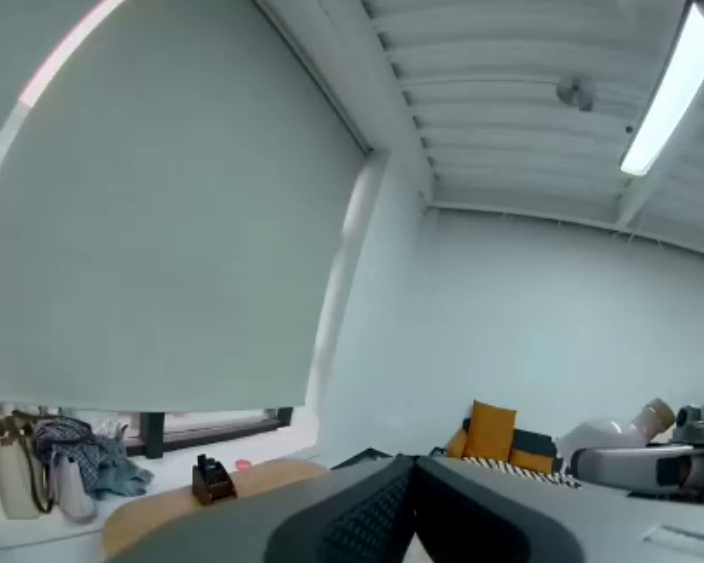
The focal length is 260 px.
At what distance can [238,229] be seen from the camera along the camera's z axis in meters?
1.280

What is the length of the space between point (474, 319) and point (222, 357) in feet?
6.890

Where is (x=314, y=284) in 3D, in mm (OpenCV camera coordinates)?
(-245, 21, 1752)

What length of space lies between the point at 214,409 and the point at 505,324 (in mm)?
2357

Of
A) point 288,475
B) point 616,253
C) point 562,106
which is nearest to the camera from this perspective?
point 288,475

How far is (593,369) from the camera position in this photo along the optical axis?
5.287 ft

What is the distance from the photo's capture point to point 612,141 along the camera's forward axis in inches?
50.08

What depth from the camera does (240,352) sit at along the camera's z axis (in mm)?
1313

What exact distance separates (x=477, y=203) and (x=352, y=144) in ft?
4.736

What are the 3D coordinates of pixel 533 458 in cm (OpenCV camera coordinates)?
(145.6, 145.8, 150.2)

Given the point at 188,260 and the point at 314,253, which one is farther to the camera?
the point at 314,253

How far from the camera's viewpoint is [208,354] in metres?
1.175

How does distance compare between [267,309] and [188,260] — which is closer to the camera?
[188,260]

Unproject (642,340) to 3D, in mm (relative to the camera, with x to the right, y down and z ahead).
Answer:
(2644, 440, 1443)

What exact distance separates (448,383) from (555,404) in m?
1.043

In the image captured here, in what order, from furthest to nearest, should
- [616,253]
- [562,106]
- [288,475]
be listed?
1. [616,253]
2. [562,106]
3. [288,475]

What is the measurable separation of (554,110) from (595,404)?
8.154 feet

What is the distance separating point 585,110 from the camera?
122.3cm

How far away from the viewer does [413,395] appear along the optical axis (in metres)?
2.329

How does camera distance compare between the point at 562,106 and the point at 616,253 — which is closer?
the point at 562,106

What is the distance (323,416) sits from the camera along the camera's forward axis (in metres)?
1.625

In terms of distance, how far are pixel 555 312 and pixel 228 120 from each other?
277.8 centimetres

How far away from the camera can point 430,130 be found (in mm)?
2109
